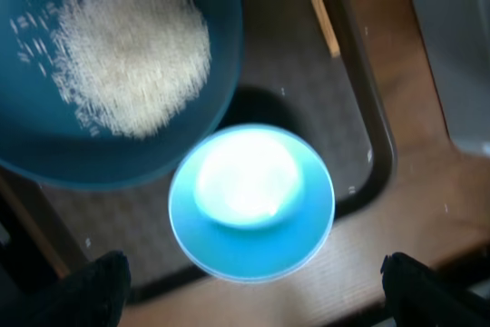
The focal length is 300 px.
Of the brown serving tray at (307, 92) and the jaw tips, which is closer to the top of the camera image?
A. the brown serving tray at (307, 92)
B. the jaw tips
A

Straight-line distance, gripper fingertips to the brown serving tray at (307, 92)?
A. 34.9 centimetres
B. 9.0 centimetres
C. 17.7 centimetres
C

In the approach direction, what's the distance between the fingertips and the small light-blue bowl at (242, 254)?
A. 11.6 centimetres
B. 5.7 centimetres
A

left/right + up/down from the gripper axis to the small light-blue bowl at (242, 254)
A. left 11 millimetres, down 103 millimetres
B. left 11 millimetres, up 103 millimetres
A

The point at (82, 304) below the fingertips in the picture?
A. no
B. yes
B

